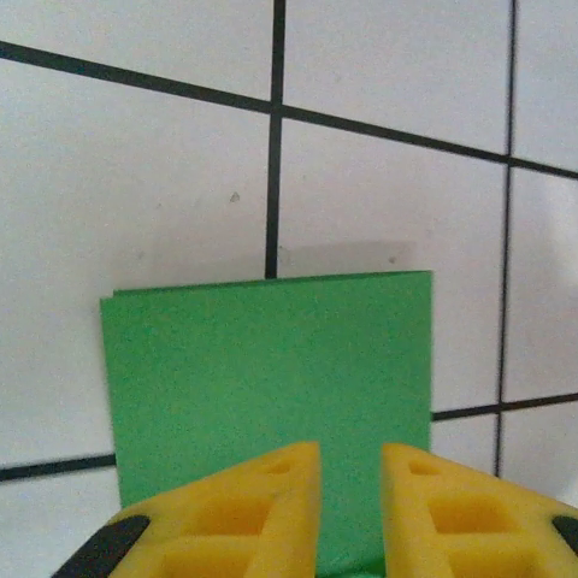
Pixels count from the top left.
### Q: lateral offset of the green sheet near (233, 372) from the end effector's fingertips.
Close to 33 mm to the left.

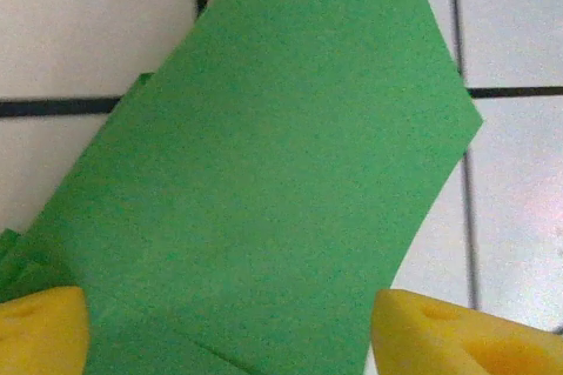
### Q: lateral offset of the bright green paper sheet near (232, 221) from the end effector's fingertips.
Close to 1 mm to the right.

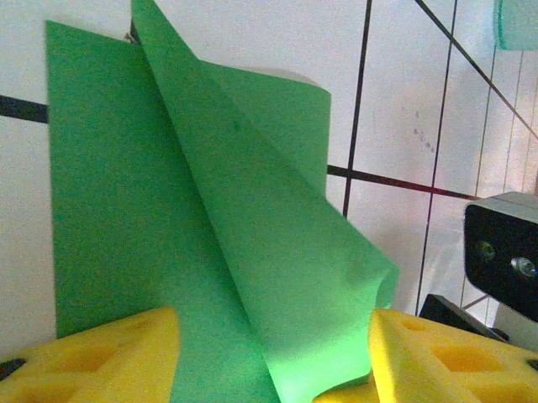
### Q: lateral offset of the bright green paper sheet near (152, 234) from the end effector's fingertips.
Close to 33 mm to the left.

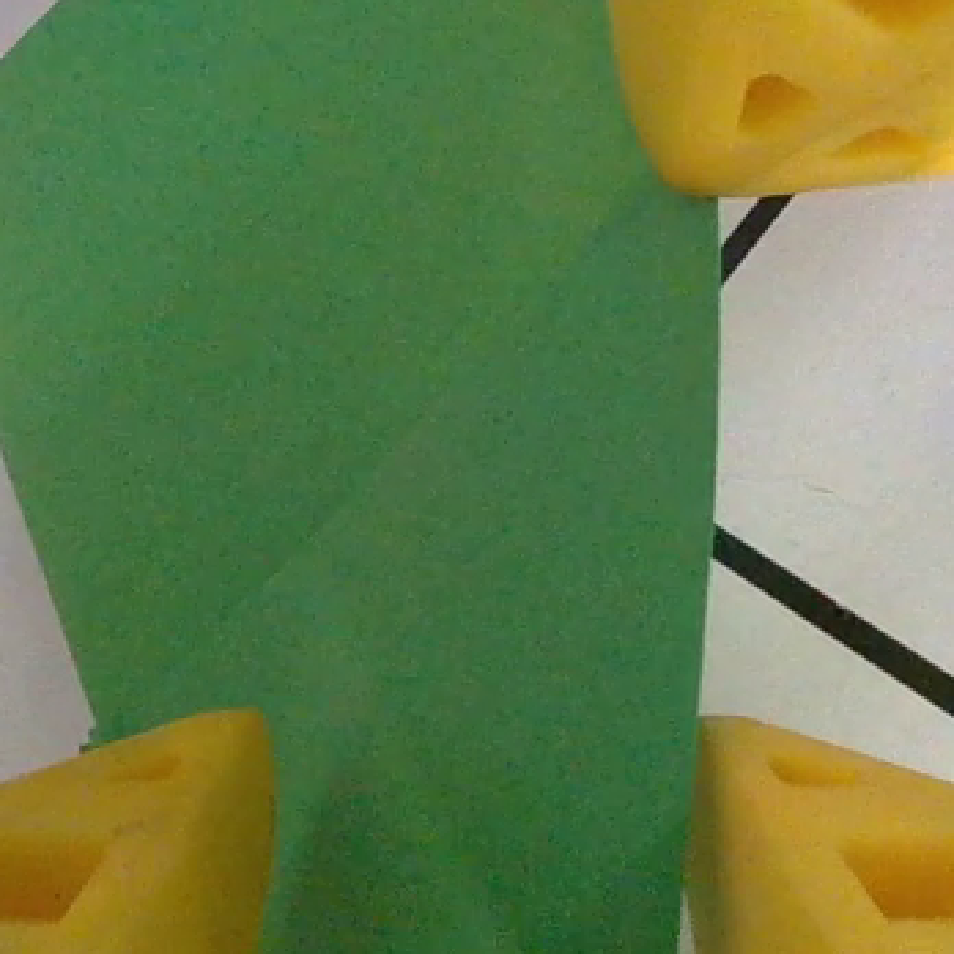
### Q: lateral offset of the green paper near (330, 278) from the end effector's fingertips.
Close to 17 mm to the left.

